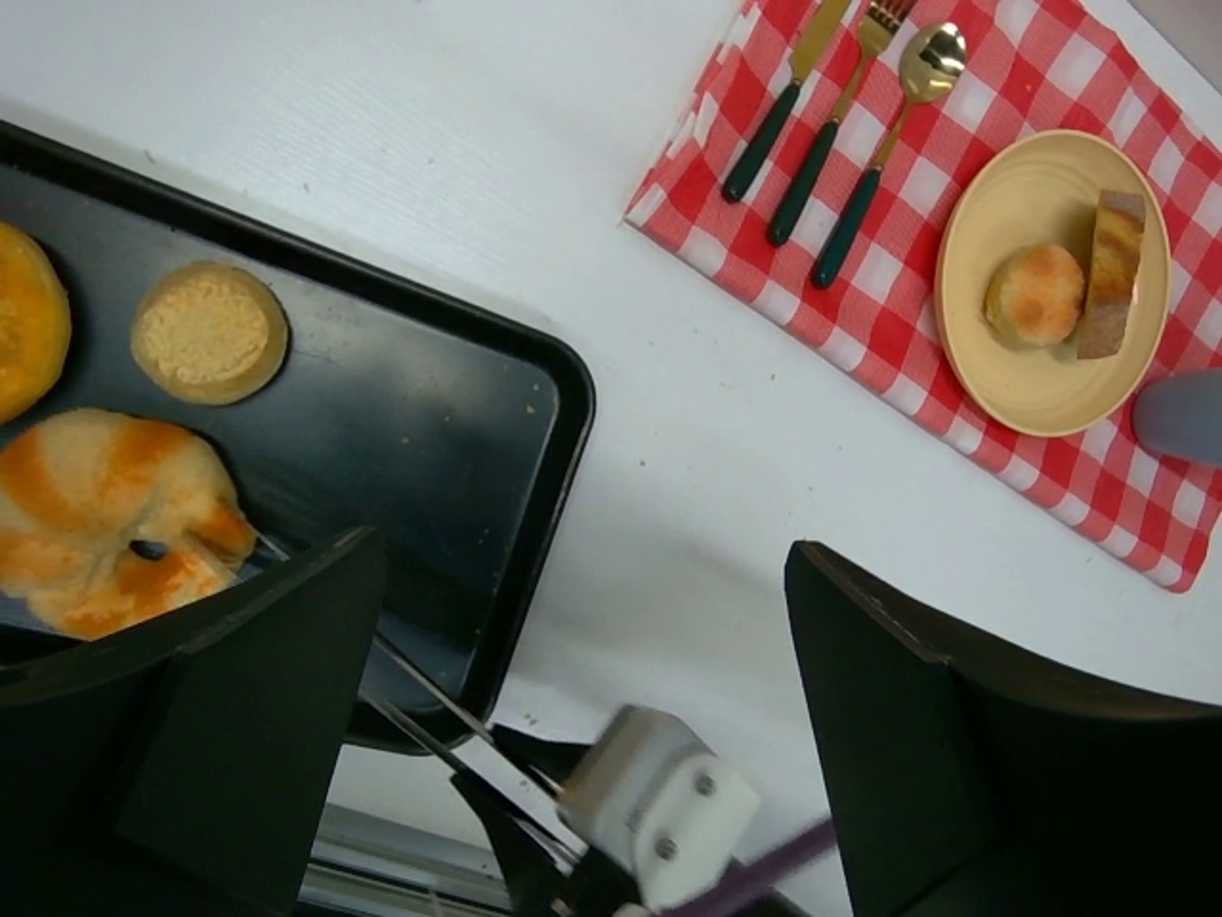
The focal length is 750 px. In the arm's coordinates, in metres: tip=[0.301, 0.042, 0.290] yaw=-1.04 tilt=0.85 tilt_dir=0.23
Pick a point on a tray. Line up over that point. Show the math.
Tray: pixel (422, 419)
Going straight down, the gripper lands at: (441, 456)
Error right in the image ≈ -0.010 m
Error up in the image ≈ 0.021 m
Image right, in the arm's axes = (cos(yaw), sin(yaw)) = (cos(-1.04), sin(-1.04)) = (0.506, -0.862)
Image up, in the arm's axes = (-sin(yaw), cos(yaw)) = (0.862, 0.506)
Move = error right · image right + error up · image up = -0.010 · (0.506, -0.862) + 0.021 · (0.862, 0.506) = (0.013, 0.019) m
New position = tip + move = (0.301, 0.042) + (0.013, 0.019) = (0.314, 0.061) m
Distance to move = √(0.013² + 0.019²) = 0.023 m
Lined up already (within 0.02 m)? 0.023 ≥ 0.02, so no
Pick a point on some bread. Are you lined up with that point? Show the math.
Bread: pixel (1033, 300)
Going straight down, the gripper lands at: (441, 456)
Error right in the image ≈ 0.365 m
Error up in the image ≈ 0.096 m
Image right, in the arm's axes = (cos(yaw), sin(yaw)) = (cos(-1.04), sin(-1.04)) = (0.506, -0.862)
Image up, in the arm's axes = (-sin(yaw), cos(yaw)) = (0.862, 0.506)
Move = error right · image right + error up · image up = 0.365 · (0.506, -0.862) + 0.096 · (0.862, 0.506) = (0.267, -0.266) m
New position = tip + move = (0.301, 0.042) + (0.267, -0.266) = (0.568, -0.224) m
Distance to move = √(0.267² + (-0.266)²) = 0.377 m
Lined up (within 0.02 m)? 0.377 ≥ 0.02, so no
